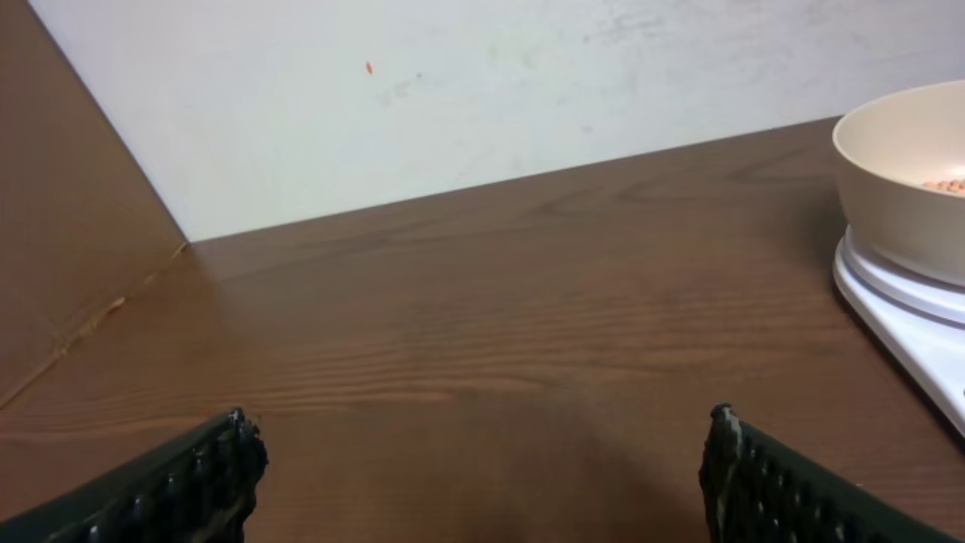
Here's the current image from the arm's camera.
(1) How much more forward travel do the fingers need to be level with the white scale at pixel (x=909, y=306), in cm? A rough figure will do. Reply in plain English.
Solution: The along-axis distance from the fingertips to the white scale at pixel (x=909, y=306) works out to 16 centimeters.
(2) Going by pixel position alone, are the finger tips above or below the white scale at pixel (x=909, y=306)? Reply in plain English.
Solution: In the photo, the finger tips are below the white scale at pixel (x=909, y=306).
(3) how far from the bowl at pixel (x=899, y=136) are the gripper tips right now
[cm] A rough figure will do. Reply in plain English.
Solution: The bowl at pixel (x=899, y=136) sits 37 centimeters from the gripper's fingertips.
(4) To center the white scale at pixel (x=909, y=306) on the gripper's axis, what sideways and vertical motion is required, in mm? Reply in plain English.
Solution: The sideways and vertical offset from the gripper's axis to the white scale at pixel (x=909, y=306) is 233 millimeters to the right and 62 millimeters down.
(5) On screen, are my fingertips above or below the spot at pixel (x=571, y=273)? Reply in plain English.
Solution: The fingertips appear below the spot at pixel (x=571, y=273) in the image.
